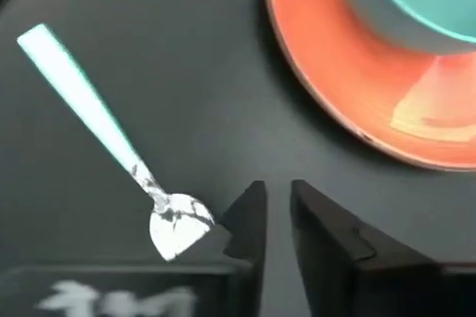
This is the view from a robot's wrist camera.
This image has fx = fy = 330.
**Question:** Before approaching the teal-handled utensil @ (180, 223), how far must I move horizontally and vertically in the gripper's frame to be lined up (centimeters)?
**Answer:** left: 5, down: 7

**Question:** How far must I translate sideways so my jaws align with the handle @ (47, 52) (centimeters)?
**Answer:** left: 14

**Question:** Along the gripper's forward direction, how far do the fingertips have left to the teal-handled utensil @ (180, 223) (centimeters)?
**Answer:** 8

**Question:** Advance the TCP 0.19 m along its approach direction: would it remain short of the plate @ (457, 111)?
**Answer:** nope

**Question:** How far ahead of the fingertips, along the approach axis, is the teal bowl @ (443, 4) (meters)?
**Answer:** 0.15

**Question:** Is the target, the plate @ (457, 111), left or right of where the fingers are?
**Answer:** right

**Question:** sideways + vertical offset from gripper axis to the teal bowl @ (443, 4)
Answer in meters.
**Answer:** right: 0.13, up: 0.06

